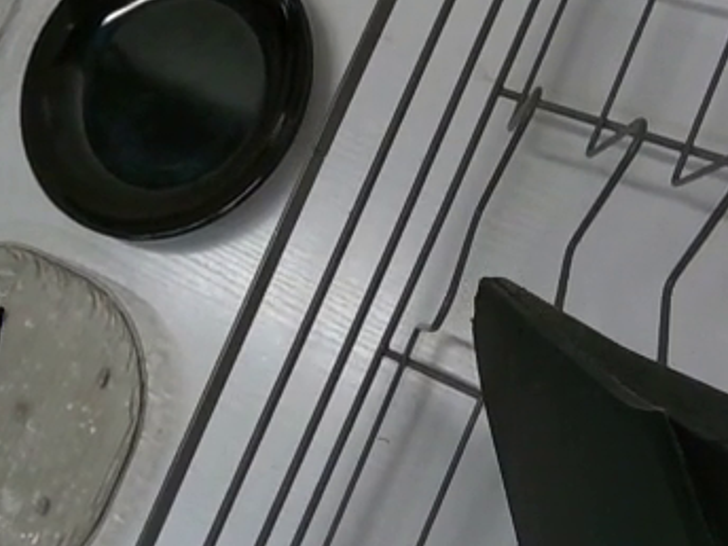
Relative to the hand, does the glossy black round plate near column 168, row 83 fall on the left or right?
Left.
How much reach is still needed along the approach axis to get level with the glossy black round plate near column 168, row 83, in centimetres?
21.2 cm.
